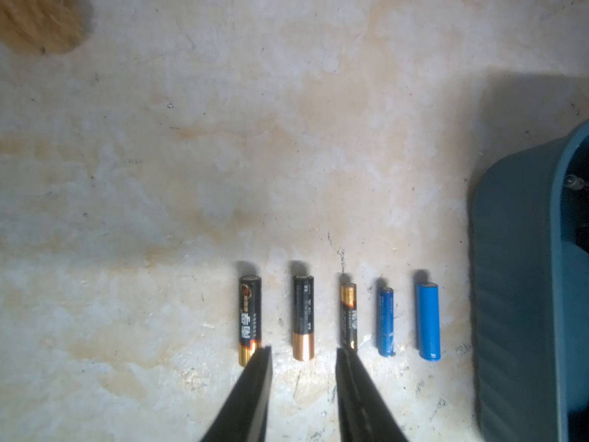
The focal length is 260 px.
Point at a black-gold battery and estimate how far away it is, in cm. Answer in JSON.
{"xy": [249, 282], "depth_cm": 15.1}
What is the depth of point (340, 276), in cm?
17.4
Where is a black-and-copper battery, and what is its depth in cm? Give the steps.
Pixel: (303, 323)
Endpoints: (302, 276), (303, 360)
Size in pixels = √((303 - 302)² + (360 - 276)²) = 84 px
Physical size ≈ 4.9 cm
Distance from the camera = focal length · physical size / size in pixels = 260 · 4.9 / 84 = 15.2 cm
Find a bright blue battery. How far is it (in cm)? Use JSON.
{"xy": [427, 290], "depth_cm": 17.5}
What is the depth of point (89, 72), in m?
0.147
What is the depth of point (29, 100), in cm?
14.2
